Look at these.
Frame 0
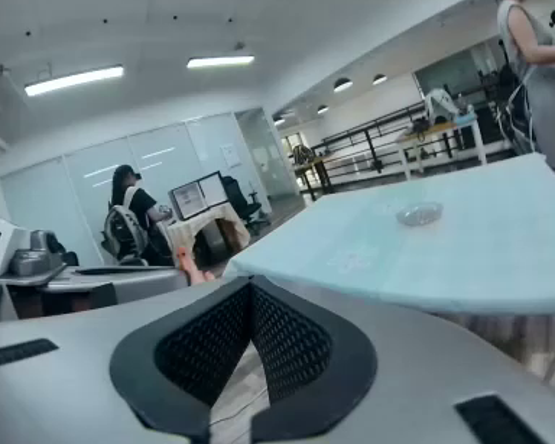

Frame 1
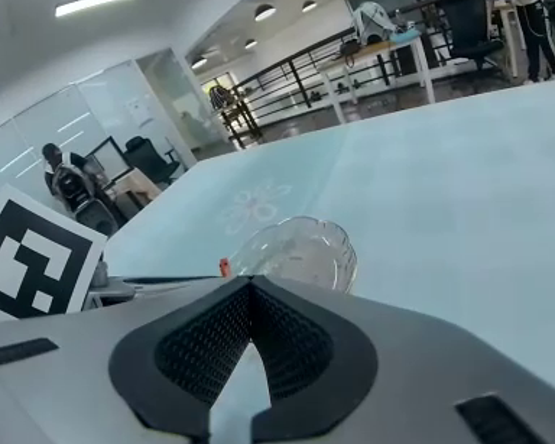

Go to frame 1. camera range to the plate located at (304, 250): 0.3 meters
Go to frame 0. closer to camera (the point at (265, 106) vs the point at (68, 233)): the point at (68, 233)
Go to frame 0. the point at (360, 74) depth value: 3.3 meters
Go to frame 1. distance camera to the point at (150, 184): 2.4 meters
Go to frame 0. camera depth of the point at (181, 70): 3.2 meters
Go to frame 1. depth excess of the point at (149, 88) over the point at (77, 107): 0.7 meters
